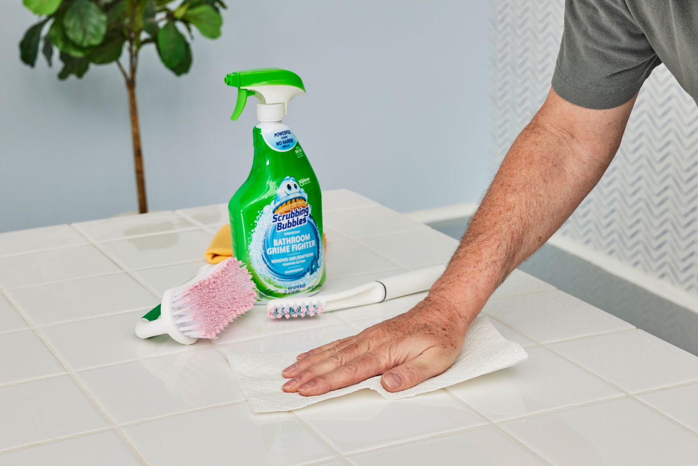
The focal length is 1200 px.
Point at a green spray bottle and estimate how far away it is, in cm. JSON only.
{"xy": [278, 194], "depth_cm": 135.6}
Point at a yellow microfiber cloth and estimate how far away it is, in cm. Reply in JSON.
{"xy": [226, 246], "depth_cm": 154.8}
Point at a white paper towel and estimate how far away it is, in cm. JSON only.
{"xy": [464, 368], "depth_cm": 120.7}
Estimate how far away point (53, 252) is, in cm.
161.4
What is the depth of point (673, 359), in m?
1.22
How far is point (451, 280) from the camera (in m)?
1.31
